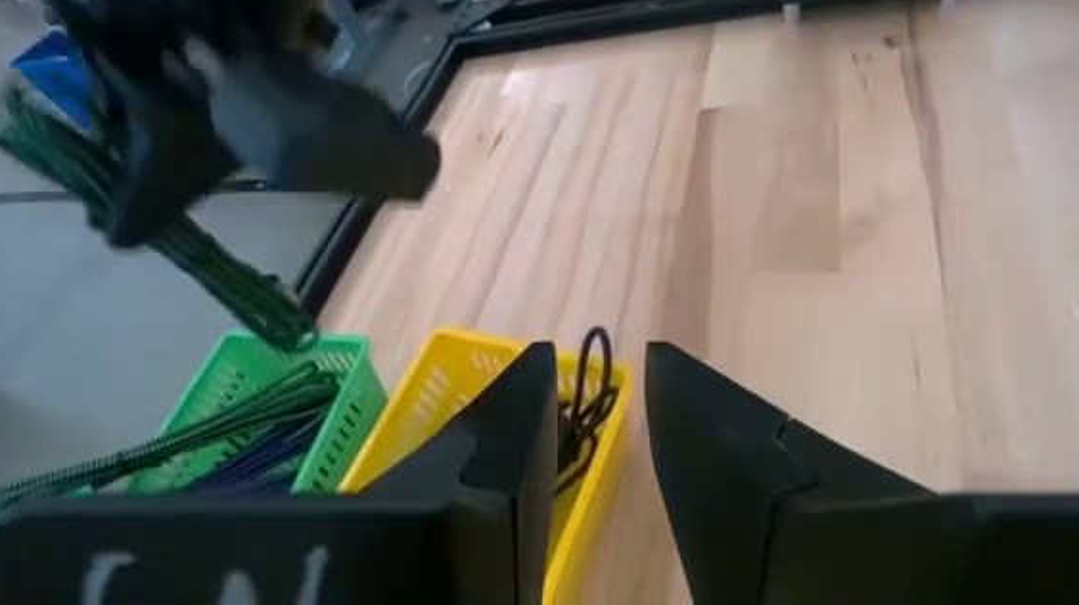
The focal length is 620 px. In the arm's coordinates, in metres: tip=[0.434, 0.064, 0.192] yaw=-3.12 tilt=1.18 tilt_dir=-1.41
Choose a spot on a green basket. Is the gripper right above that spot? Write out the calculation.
Green basket: at (246, 418)
Going straight down, the gripper lands: below the picture
Gap right in the picture ≈ -0.220 m
Gap up in the picture ≈ 0.112 m
Picture right, in the arm's axes = (cos(yaw), sin(yaw)) = (cos(-3.12), sin(-3.12)) = (-1.000, -0.022)
Picture up, in the arm's axes = (-sin(yaw), cos(yaw)) = (0.022, -1.000)
Move = gap right × picture right + gap up × picture up = -0.220 × (-1.000, -0.022) + 0.112 × (0.022, -1.000) = (0.222, -0.107) m
New position = tip + move = (0.434, 0.064) + (0.222, -0.107) = (0.656, -0.043) m
Length of the move = √(0.222² + (-0.107)²) = 0.246 m
Lined up (within 0.02 m)? 0.246 ≥ 0.02, so no
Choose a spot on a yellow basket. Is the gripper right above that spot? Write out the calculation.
Yellow basket: at (432, 403)
Going straight down, the gripper lands: below the picture
Gap right in the picture ≈ -0.123 m
Gap up in the picture ≈ 0.115 m
Picture right, in the arm's axes = (cos(yaw), sin(yaw)) = (cos(-3.12), sin(-3.12)) = (-1.000, -0.022)
Picture up, in the arm's axes = (-sin(yaw), cos(yaw)) = (0.022, -1.000)
Move = gap right × picture right + gap up × picture up = -0.123 × (-1.000, -0.022) + 0.115 × (0.022, -1.000) = (0.126, -0.112) m
New position = tip + move = (0.434, 0.064) + (0.126, -0.112) = (0.560, -0.048) m
Length of the move = √(0.126² + (-0.112)²) = 0.169 m
Lined up (within 0.02 m)? 0.169 ≥ 0.02, so no
